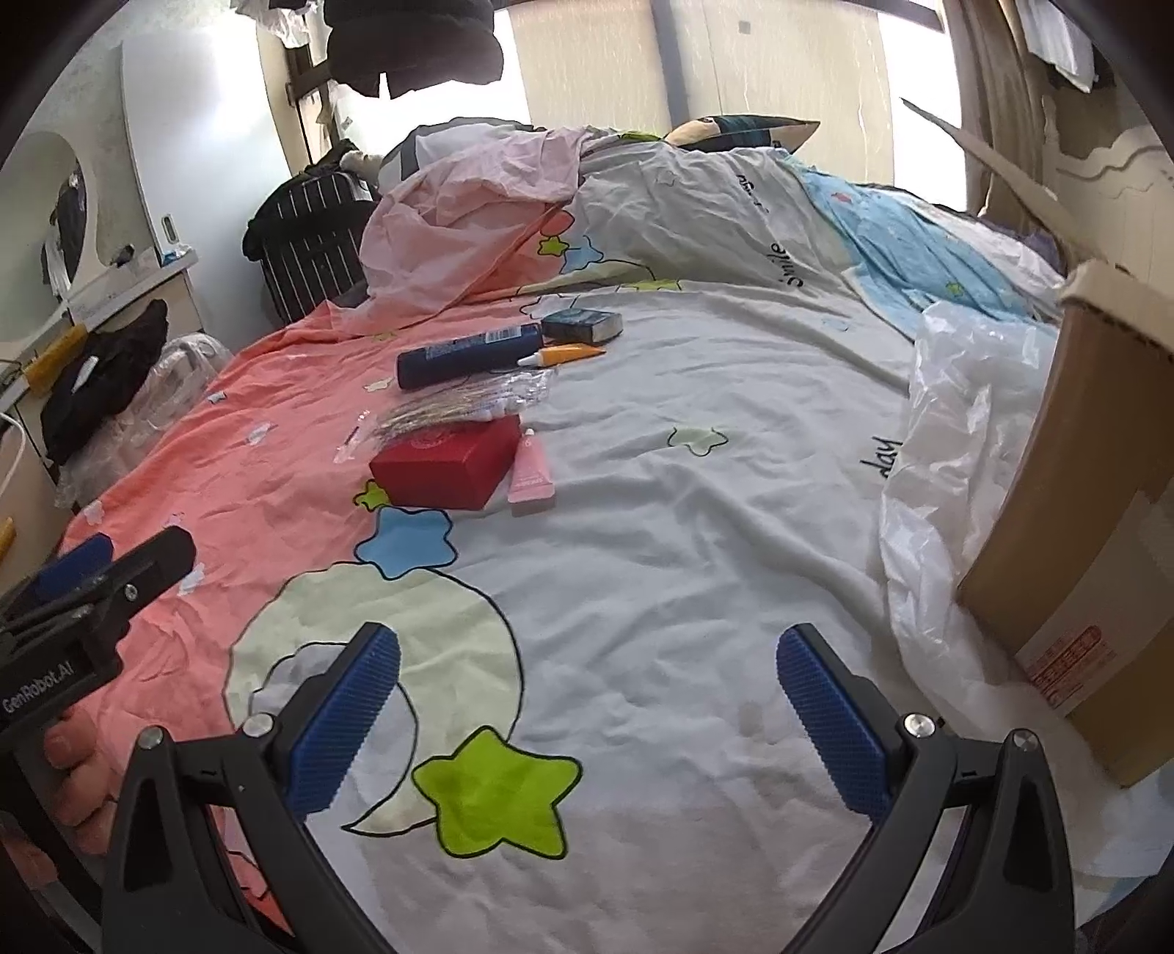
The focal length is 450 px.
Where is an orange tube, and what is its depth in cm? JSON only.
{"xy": [562, 357], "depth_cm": 36.4}
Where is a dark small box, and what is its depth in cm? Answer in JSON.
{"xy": [582, 325], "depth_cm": 36.8}
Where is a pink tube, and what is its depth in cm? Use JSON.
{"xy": [530, 478], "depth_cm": 24.0}
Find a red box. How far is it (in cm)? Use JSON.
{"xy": [448, 461], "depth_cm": 23.2}
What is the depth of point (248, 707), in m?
0.165
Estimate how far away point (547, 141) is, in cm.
51.1
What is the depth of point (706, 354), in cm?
34.2
